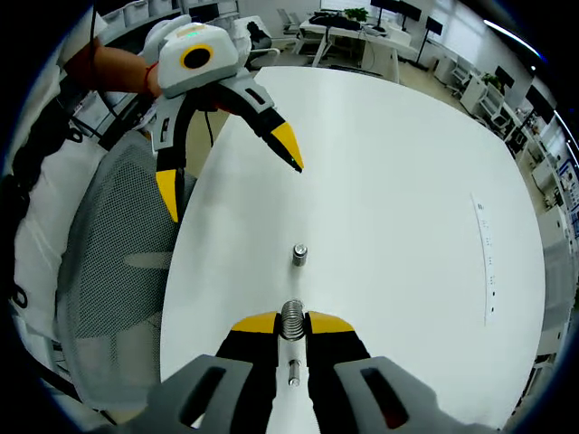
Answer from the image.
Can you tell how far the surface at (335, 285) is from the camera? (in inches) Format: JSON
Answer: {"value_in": 9.3}
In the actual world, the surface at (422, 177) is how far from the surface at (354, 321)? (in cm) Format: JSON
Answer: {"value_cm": 29.0}
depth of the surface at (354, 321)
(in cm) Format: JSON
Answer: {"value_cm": 21.6}
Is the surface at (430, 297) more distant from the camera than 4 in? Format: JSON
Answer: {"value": true}
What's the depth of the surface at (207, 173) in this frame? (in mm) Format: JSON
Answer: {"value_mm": 311}
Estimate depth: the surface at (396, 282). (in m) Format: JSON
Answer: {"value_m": 0.233}
